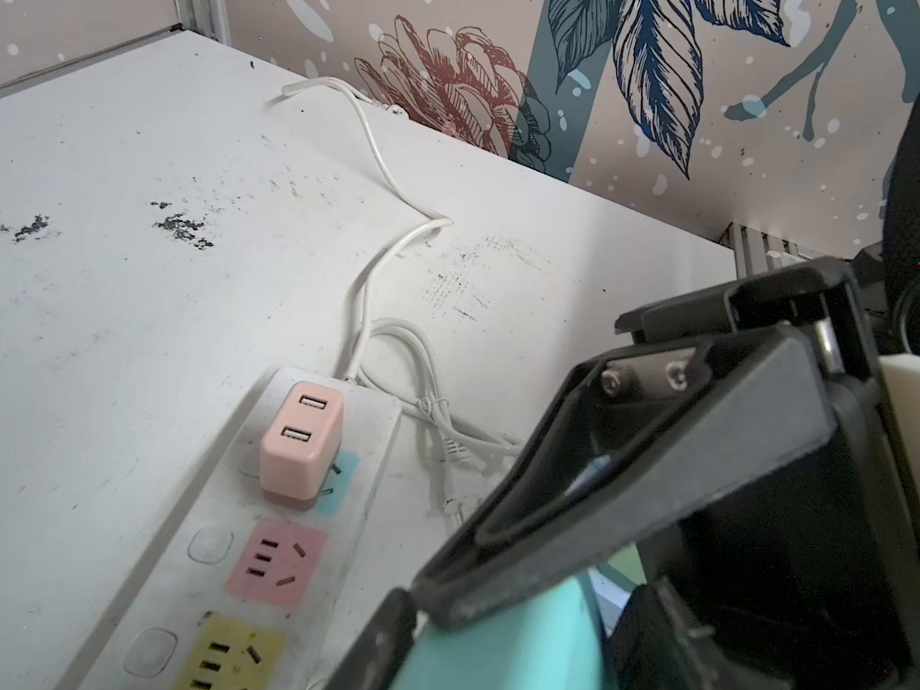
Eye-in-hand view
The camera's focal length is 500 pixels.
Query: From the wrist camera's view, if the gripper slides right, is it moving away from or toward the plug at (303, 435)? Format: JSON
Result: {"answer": "away from"}
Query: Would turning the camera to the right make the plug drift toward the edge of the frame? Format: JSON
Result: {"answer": "yes"}
